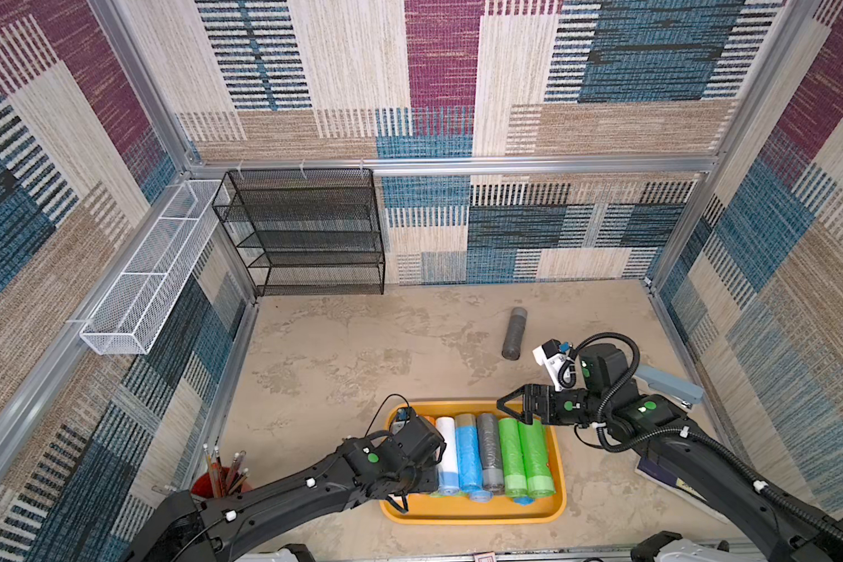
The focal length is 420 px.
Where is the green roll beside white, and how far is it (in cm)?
(514, 473), 80.7 cm
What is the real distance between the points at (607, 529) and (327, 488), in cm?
58.5
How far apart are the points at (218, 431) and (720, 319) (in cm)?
121.2
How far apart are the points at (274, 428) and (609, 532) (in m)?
0.74
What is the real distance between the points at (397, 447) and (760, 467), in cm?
78.8
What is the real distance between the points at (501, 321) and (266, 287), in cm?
63.8
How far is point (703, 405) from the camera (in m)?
1.04
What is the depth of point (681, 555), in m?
0.62
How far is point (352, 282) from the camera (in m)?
1.25
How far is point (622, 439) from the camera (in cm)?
59.3
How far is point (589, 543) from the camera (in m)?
0.81
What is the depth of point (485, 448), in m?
0.84
